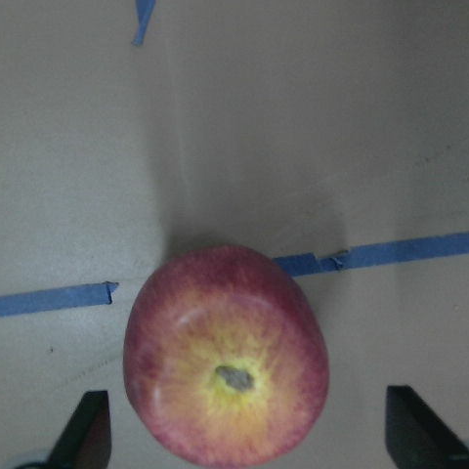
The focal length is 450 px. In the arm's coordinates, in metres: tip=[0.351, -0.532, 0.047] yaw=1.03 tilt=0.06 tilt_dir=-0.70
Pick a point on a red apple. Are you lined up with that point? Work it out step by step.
Red apple: at (225, 361)
Spot straight below the gripper: (244, 398)
Gap right in the image ≈ -0.007 m
Gap up in the image ≈ 0.023 m
Image right, in the arm's axes = (cos(yaw), sin(yaw)) = (cos(1.03), sin(1.03)) = (0.515, 0.857)
Image up, in the arm's axes = (-sin(yaw), cos(yaw)) = (-0.857, 0.515)
Move = gap right × image right + gap up × image up = -0.007 × (0.515, 0.857) + 0.023 × (-0.857, 0.515) = (-0.023, 0.006) m
Target = tip + move = (0.351, -0.532) + (-0.023, 0.006) = (0.328, -0.526) m
Distance to move = √((-0.023)² + 0.006²) = 0.024 m
Lined up (within 0.02 m)? 0.024 ≥ 0.02, so no
